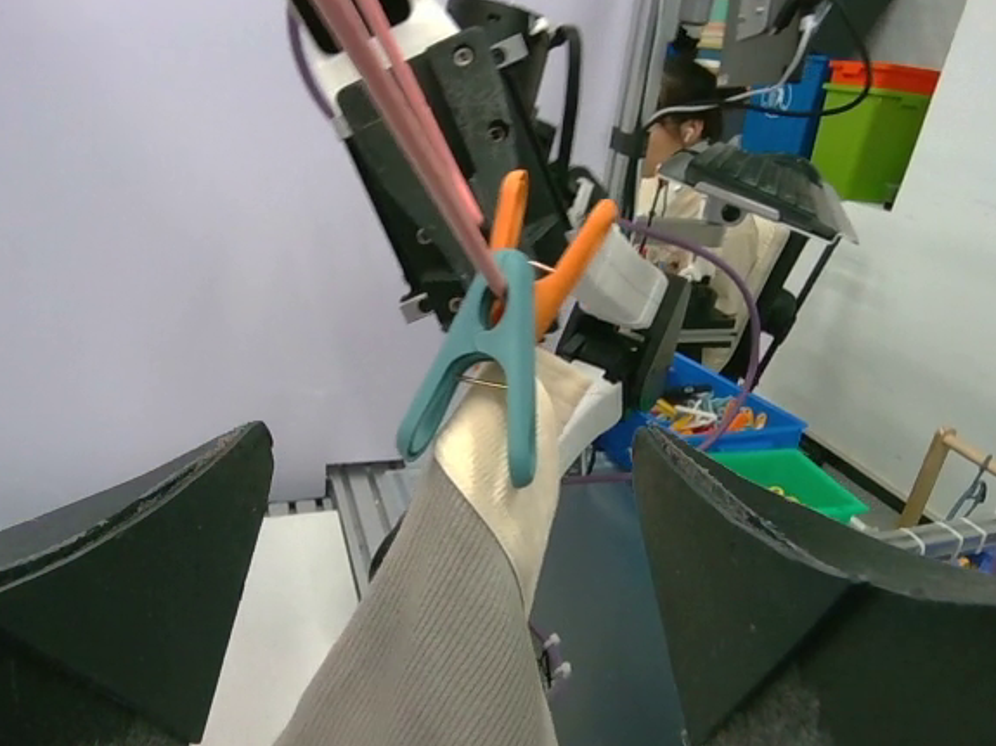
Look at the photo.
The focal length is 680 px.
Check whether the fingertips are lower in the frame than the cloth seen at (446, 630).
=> no
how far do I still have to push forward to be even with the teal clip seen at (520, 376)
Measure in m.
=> 0.017 m
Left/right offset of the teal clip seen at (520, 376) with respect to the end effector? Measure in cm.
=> 1.5 cm to the right
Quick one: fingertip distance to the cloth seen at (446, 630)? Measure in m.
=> 0.042 m
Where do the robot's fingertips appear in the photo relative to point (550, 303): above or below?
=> below
